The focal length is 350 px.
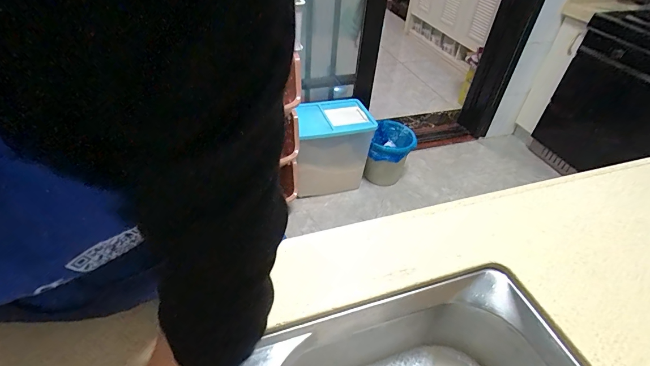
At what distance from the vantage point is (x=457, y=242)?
55.7cm

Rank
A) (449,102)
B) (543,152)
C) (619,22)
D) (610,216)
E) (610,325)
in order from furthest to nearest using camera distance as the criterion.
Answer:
(449,102), (543,152), (619,22), (610,216), (610,325)

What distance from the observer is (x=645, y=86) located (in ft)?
5.13

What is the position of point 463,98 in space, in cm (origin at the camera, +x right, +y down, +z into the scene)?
(98.5, -60.2, 252.3)

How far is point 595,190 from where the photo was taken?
68.7 centimetres

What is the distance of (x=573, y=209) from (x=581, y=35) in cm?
150.0

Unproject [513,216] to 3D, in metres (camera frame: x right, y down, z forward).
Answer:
(0.326, 0.057, 0.613)

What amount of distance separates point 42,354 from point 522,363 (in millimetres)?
618

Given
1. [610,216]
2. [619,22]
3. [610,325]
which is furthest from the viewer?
[619,22]

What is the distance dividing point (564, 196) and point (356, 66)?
1322 millimetres

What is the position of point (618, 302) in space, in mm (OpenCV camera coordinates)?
(422, 171, 510)

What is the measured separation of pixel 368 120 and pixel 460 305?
121.4 cm

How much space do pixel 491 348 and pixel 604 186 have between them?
40.7cm

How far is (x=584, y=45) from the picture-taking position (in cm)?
166.1

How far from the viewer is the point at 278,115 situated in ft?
0.72

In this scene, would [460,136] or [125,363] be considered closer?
[125,363]

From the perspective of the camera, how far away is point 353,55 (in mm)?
1783

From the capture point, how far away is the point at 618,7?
1679mm

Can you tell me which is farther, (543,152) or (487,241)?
(543,152)

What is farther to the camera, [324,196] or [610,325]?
[324,196]

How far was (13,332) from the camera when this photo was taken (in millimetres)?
414

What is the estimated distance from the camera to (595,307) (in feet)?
1.63

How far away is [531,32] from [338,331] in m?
2.25
